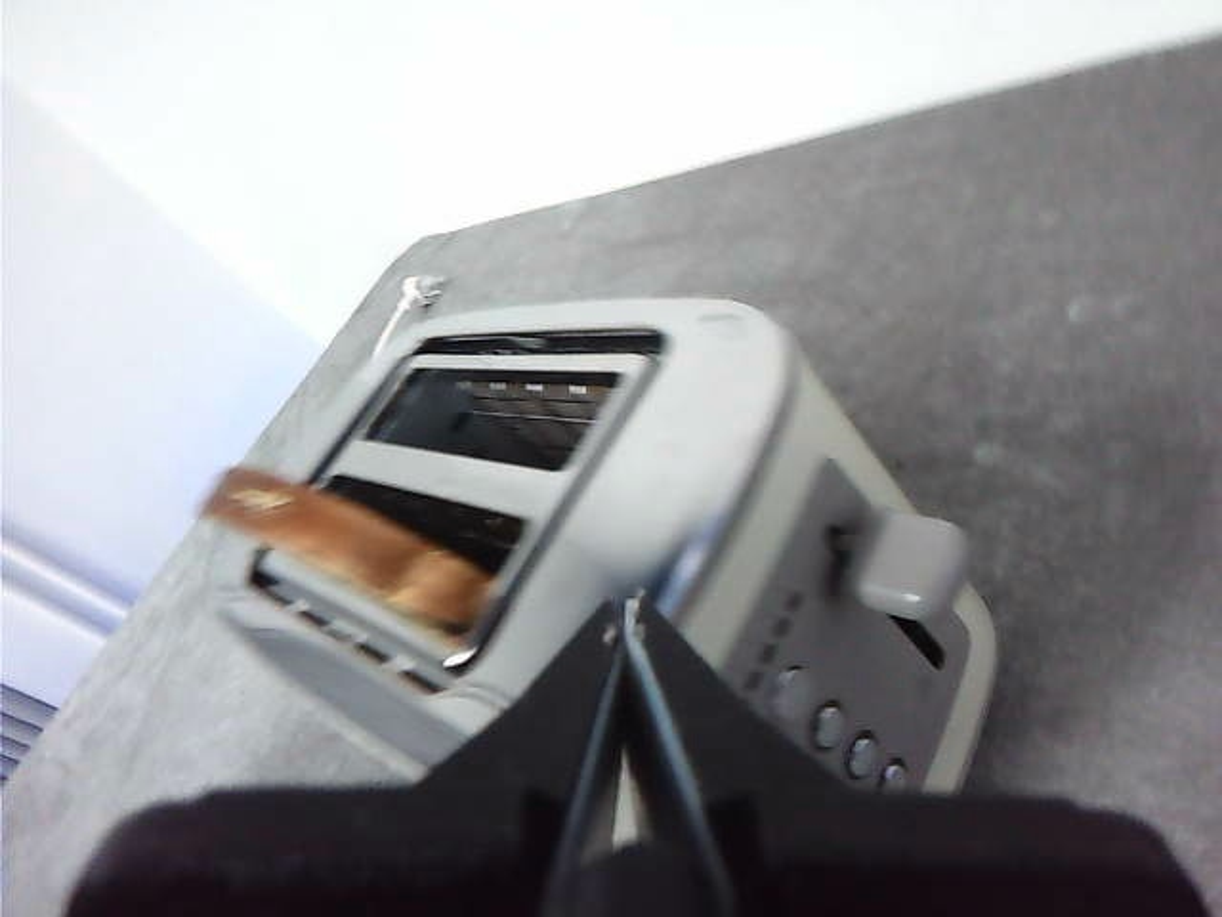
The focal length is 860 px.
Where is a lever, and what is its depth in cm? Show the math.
Location: (907, 564)
Opposite edges: (854, 550), (964, 581)
Span in pixels = √((964 - 854)² + (581 - 550)²) = 114 px
True span ≈ 2.7 cm
Distance from the camera = focal length · true span / span in pixels = 860 · 2.7 / 114 = 20.4 cm
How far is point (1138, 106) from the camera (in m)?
0.450
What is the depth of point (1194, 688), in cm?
27.9
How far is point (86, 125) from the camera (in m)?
1.173
